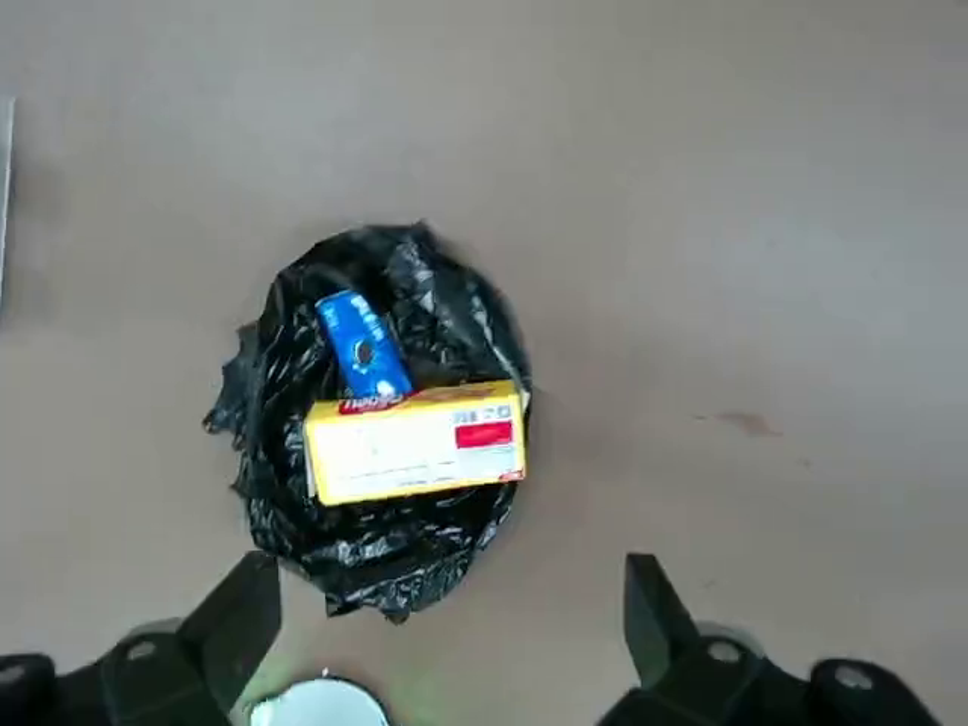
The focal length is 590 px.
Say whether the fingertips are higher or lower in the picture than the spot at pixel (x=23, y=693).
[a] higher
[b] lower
a

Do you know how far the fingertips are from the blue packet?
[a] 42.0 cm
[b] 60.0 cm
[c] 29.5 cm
a

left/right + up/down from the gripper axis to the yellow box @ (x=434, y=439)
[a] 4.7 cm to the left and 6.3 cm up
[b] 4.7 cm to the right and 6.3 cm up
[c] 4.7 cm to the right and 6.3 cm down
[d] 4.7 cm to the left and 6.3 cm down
d

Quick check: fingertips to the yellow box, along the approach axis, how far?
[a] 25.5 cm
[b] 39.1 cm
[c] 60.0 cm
b

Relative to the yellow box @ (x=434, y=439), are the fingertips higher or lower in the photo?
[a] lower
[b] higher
a

